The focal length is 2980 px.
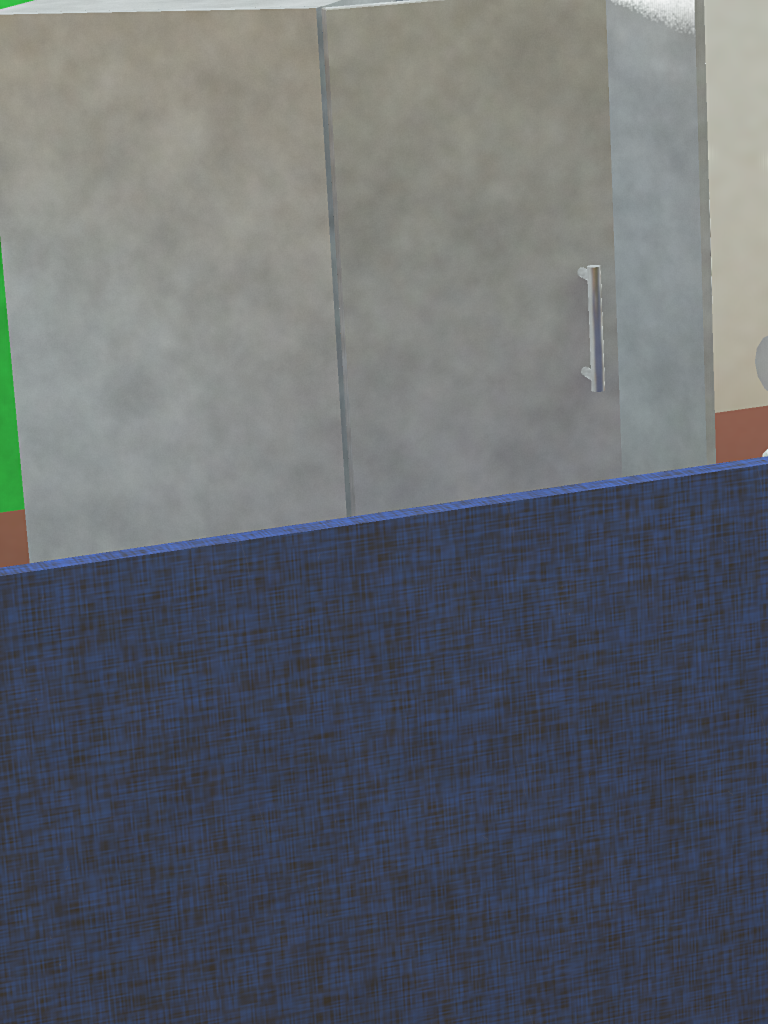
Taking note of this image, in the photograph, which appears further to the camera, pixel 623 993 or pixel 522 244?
pixel 522 244

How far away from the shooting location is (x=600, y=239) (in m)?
2.44

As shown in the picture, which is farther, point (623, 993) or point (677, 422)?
point (677, 422)

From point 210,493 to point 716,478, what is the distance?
515 millimetres

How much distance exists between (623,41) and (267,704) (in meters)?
0.89

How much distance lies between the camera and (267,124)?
7.808 ft

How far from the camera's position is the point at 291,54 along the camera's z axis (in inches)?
92.80

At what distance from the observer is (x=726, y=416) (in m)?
3.25

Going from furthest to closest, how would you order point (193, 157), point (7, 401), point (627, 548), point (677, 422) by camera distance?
point (7, 401)
point (677, 422)
point (193, 157)
point (627, 548)

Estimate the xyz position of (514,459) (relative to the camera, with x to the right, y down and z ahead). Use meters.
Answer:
(0.108, -0.043, 2.471)

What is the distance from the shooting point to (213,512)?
8.165 ft

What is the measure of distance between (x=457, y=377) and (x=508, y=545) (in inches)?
14.44

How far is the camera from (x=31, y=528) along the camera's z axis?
2.55 metres

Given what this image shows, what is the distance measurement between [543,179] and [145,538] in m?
0.45

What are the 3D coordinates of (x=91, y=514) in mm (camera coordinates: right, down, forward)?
(-248, 2, 2527)

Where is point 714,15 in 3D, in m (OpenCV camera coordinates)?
(0.736, -1.105, 6.643)

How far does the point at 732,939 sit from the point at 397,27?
0.76 meters

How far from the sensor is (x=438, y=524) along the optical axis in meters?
2.08

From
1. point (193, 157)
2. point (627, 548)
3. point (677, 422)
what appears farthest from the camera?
point (677, 422)

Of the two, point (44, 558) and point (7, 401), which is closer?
point (44, 558)

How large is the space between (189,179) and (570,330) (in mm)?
336

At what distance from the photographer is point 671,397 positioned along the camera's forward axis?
2750 millimetres

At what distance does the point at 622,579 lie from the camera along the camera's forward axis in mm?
2135
